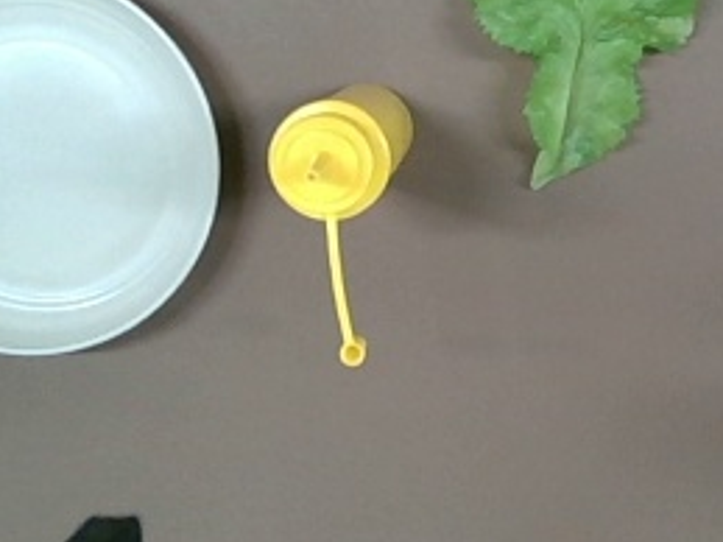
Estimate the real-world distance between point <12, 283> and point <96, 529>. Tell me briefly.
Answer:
Roughly 464 mm in a straight line.
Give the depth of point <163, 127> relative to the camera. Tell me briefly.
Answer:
566 mm, roughly.
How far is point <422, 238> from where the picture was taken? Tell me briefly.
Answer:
The camera is 571 mm from point <422, 238>.
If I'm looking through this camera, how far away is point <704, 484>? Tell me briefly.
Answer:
579 mm from the camera.
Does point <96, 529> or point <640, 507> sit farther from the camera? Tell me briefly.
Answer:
That's point <640, 507>.
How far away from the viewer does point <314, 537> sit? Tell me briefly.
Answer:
Somewhere near 616 mm.
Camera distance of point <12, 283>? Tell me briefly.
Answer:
Depth: 596 mm.
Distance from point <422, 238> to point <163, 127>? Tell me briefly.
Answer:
It comes to 143 mm.
